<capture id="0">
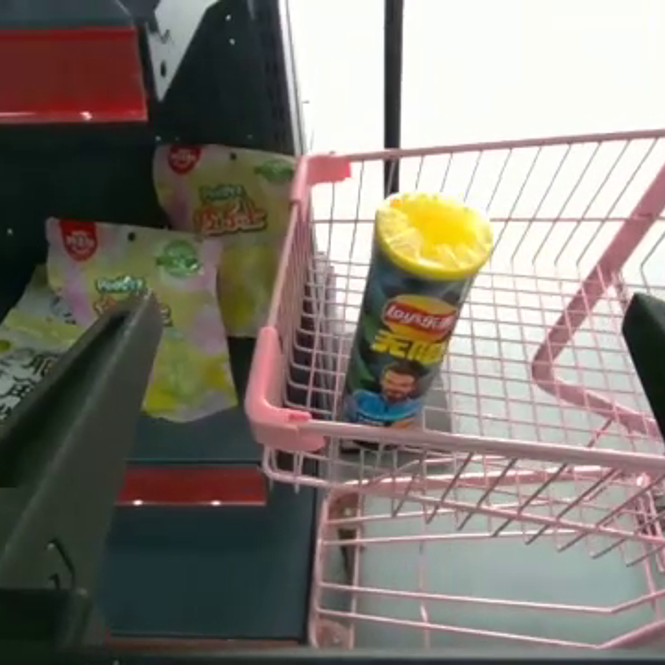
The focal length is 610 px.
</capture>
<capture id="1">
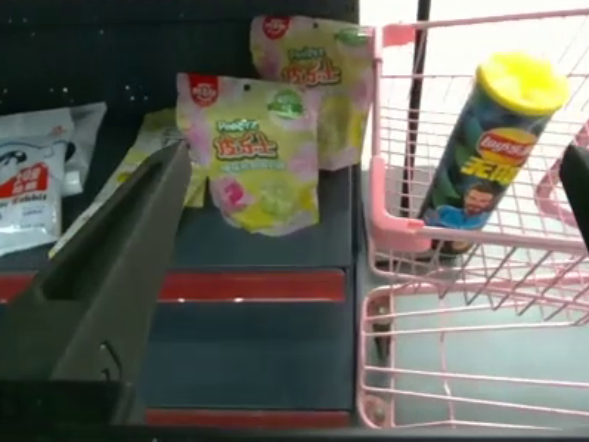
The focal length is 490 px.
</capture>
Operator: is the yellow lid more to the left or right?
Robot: right
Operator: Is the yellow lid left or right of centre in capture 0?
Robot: right
